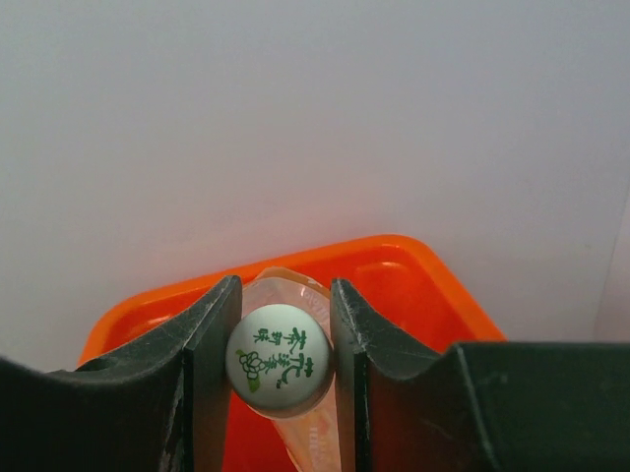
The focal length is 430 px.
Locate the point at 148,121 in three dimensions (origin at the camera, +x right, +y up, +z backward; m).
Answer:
(-0.133, 0.092, -0.336)

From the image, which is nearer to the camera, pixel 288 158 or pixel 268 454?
pixel 288 158

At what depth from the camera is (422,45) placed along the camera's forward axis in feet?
1.147

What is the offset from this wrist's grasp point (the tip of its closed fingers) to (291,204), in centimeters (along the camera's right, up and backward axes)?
(-1.2, 4.8, -24.6)

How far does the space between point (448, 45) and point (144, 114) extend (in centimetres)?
25.4

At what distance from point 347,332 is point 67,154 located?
32.7 centimetres

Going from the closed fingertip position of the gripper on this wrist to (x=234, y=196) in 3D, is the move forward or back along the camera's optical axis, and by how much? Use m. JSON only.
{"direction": "forward", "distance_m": 0.231}

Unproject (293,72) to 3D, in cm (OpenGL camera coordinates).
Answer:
(-1.7, 13.1, -34.0)

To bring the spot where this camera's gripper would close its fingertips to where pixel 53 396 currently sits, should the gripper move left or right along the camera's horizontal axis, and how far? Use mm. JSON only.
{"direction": "left", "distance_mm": 16}

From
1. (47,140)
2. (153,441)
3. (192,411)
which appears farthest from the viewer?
(47,140)

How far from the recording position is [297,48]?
33.2cm

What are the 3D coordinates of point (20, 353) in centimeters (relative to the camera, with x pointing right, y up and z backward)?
(-28.9, -11.5, -40.7)

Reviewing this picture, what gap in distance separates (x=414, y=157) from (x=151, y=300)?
0.273 m

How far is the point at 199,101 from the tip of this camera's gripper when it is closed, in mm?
240

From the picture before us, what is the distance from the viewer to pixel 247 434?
0.462 metres

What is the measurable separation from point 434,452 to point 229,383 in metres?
0.080

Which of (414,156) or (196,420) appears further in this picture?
(414,156)

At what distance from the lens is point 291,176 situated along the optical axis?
1.255ft

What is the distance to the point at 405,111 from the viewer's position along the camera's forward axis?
37.4cm

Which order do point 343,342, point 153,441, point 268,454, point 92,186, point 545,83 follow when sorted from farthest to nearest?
point 268,454, point 545,83, point 92,186, point 343,342, point 153,441

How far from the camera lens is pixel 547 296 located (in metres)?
0.521

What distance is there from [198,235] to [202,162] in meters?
0.070

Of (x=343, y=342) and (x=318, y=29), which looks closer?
(x=343, y=342)

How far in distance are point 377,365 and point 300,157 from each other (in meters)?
0.320

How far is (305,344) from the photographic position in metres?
0.108

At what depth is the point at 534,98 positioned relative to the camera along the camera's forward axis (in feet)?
1.282

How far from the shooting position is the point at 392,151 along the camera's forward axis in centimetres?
39.0
